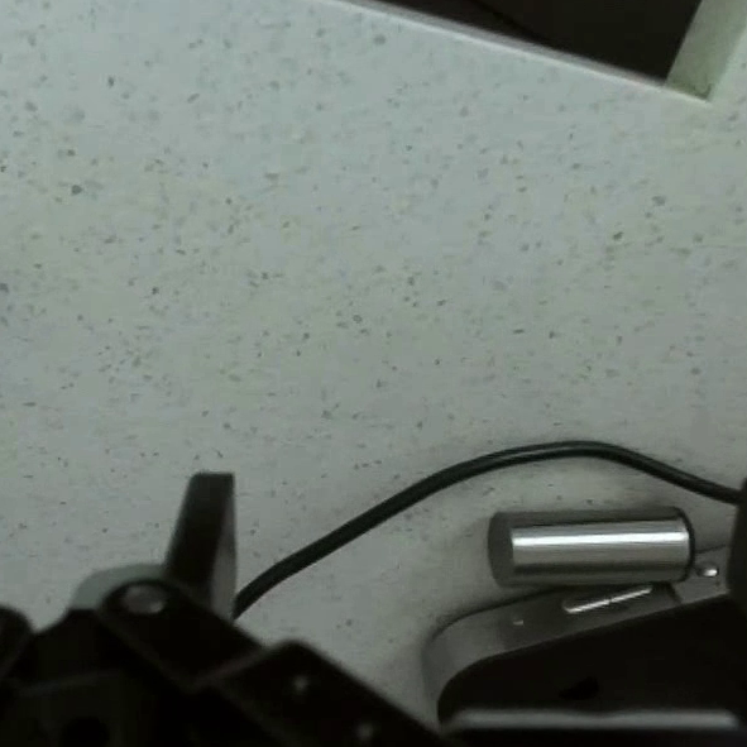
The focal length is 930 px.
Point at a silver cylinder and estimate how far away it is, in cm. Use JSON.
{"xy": [568, 547], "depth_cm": 38.9}
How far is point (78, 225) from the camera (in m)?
0.315
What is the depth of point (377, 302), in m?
0.345
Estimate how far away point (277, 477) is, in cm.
38.1
